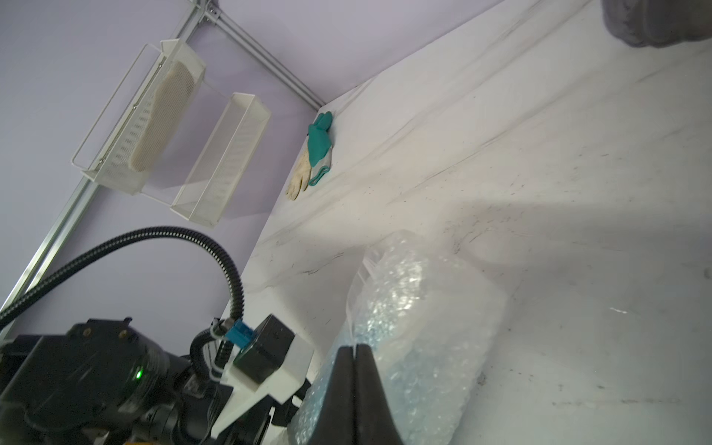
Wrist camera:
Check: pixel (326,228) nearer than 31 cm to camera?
no

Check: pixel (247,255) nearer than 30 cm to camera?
no

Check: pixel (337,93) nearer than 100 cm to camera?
yes

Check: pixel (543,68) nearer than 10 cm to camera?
no

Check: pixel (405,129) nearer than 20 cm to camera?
no

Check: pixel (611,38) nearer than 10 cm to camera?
no

